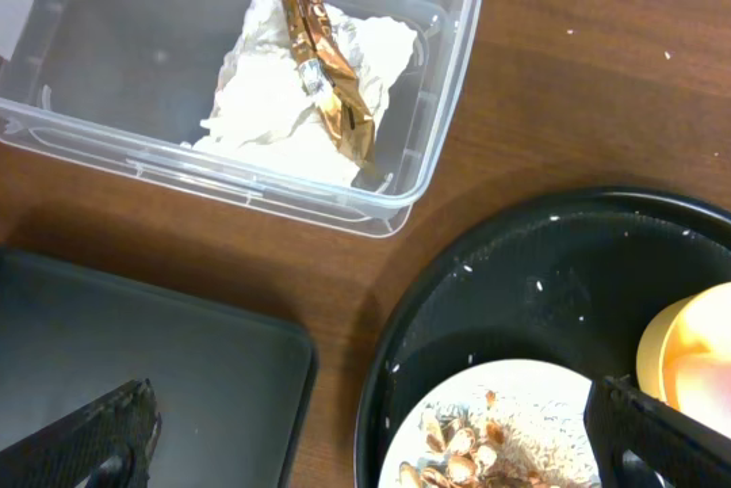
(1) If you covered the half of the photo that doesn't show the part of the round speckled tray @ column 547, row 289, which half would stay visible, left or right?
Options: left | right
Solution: right
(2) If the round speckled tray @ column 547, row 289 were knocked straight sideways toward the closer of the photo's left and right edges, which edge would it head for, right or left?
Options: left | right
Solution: right
